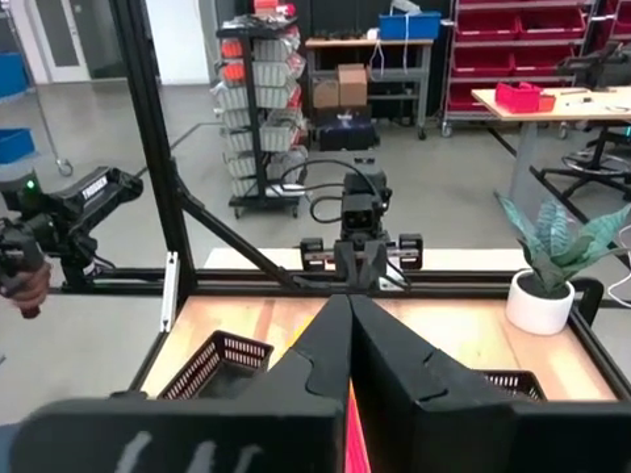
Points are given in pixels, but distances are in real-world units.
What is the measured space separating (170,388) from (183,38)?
5.087m

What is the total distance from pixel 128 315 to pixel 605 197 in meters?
3.164

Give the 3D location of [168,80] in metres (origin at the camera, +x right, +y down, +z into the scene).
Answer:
(-1.785, -1.895, 5.131)

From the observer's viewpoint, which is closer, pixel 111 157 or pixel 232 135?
pixel 232 135

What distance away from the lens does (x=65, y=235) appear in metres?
0.805

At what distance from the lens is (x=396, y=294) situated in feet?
2.739

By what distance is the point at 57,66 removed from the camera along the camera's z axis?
499.3cm

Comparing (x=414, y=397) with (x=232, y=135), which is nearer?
(x=414, y=397)

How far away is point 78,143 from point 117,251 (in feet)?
6.830

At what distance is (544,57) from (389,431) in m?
4.648

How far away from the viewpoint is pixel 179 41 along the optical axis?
191.22 inches

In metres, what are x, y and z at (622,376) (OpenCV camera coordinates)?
(0.450, 0.205, 0.629)

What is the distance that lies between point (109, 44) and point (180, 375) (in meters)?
5.454

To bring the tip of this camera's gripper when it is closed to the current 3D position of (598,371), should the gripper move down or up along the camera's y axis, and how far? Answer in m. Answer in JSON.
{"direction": "down", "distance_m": 0.188}

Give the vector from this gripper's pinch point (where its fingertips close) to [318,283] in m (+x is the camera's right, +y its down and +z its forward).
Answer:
(-0.001, 0.074, 0.742)

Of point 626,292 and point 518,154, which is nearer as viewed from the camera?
point 626,292

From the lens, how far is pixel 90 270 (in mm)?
877

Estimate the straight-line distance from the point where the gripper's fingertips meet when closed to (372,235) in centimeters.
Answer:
53.0

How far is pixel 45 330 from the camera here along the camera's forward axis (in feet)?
6.634

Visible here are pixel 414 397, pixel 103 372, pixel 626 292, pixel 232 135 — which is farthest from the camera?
pixel 232 135

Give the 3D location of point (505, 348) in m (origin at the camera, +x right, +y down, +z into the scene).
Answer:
(0.314, 0.186, 0.710)

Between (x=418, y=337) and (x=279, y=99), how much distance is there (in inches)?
106.59

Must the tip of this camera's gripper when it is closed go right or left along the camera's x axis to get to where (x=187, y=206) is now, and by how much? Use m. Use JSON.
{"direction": "left", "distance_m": 0.241}

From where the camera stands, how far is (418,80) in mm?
4060

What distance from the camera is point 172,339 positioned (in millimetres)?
760

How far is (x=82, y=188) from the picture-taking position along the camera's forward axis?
87.1cm

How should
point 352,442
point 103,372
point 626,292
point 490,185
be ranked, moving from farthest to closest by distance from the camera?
point 490,185
point 626,292
point 103,372
point 352,442
